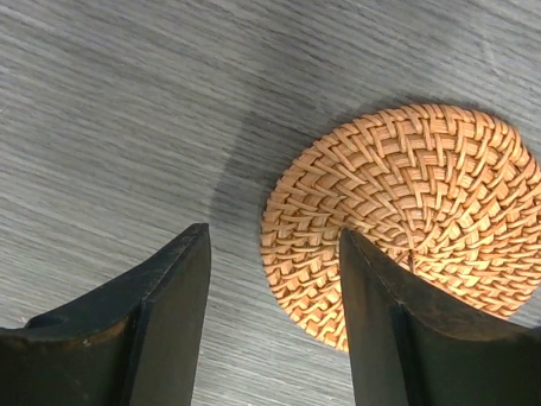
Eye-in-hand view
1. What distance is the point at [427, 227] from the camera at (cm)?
14.5 cm or so.
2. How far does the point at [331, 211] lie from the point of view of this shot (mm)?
I'd estimate 148 mm.
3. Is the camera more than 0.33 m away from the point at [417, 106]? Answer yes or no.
No.
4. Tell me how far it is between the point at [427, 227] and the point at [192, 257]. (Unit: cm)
Estimated: 7.4 cm.
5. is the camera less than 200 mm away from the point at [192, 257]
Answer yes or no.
Yes.
